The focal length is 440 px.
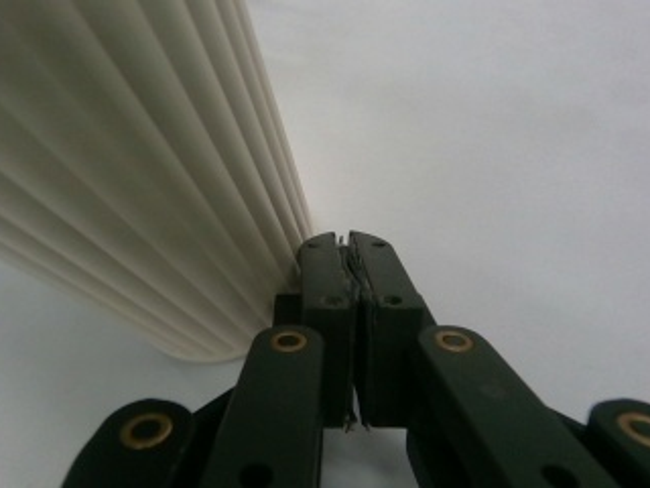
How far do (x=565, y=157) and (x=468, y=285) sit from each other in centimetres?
4.8

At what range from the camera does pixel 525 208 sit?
0.395 feet

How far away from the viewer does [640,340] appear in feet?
0.336

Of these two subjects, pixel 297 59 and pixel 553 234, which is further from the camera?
pixel 297 59

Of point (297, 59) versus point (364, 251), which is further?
point (297, 59)

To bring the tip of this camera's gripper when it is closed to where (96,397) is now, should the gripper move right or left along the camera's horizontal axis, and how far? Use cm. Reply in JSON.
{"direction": "left", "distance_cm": 6.3}

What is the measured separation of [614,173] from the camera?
122 mm

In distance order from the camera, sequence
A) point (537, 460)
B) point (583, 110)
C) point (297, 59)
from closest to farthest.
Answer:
point (537, 460) → point (583, 110) → point (297, 59)

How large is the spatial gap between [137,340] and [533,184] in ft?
0.380

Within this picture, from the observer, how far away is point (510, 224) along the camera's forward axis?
0.119 meters

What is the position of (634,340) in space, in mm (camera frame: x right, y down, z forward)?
(70, 22, 103)

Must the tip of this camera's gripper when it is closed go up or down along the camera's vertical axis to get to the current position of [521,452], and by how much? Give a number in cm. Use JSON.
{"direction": "down", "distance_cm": 1.7}

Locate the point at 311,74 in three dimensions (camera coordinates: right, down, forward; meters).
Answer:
(-0.005, -0.059, 0.153)

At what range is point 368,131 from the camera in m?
0.139

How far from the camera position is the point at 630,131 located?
0.127 metres

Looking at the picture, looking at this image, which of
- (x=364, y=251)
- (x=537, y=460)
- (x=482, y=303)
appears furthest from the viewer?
(x=482, y=303)

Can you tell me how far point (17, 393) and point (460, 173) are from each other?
136 millimetres

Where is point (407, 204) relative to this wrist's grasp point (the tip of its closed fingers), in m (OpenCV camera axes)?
(0.020, -0.018, 0.013)

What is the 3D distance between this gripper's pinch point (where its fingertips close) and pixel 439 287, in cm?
2.6

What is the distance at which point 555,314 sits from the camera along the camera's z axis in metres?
0.107

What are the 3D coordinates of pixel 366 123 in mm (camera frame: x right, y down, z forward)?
(13, -38, 140)

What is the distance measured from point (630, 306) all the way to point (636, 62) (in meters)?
0.080

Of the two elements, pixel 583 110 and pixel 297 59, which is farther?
pixel 297 59

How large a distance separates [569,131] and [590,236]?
0.112 ft

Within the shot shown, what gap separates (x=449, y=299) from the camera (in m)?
0.112

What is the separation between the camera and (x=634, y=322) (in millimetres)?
104
